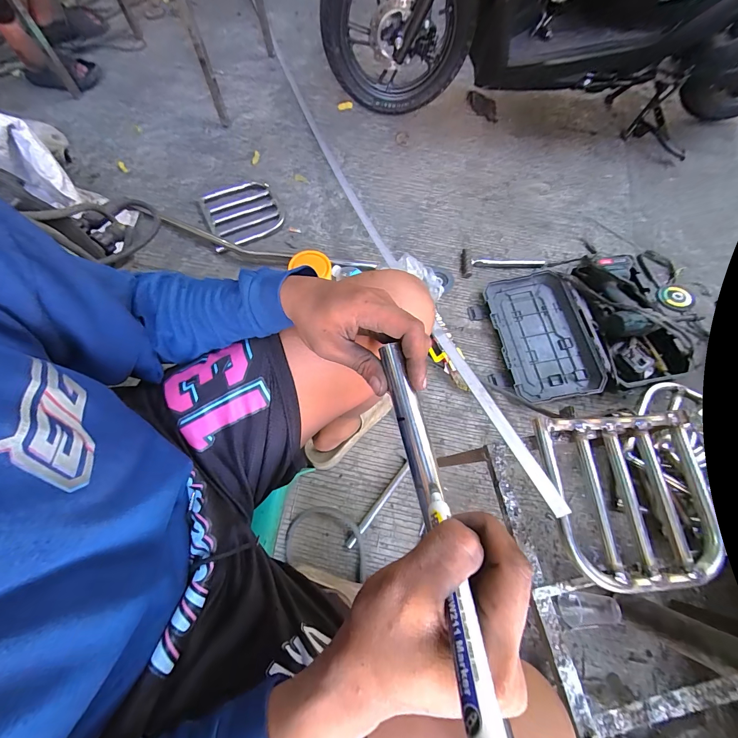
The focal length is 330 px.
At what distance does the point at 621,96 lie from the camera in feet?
4.47

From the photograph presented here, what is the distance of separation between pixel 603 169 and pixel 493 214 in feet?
1.63

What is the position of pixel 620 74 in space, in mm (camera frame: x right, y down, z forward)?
(810, -947, 1051)

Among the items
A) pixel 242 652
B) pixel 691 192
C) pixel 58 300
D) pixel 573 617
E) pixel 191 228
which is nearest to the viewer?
pixel 58 300

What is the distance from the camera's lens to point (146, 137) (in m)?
1.20

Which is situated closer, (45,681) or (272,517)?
(45,681)

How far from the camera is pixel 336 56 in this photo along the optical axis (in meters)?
1.12

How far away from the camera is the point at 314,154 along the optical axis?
1175 mm

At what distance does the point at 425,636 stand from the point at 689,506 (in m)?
0.92

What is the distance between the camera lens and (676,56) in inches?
39.27

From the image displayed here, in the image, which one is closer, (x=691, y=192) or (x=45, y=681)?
(x=45, y=681)

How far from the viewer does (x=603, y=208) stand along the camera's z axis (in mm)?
1136

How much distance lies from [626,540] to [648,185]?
1.23 meters

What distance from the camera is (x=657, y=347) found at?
2.869 ft

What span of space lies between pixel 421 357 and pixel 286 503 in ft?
2.12

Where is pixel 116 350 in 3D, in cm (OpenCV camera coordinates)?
(-22.7, -1.7, 29.3)

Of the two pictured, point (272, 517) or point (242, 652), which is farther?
point (272, 517)

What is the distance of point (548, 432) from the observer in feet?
1.69

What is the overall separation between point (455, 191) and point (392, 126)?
39.5 cm

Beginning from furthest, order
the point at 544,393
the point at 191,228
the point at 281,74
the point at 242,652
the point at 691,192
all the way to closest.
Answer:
1. the point at 281,74
2. the point at 691,192
3. the point at 191,228
4. the point at 544,393
5. the point at 242,652

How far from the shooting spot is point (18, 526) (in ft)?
0.54

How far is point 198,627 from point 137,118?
66.49 inches

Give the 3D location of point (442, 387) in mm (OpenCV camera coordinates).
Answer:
(197, 51, 871)
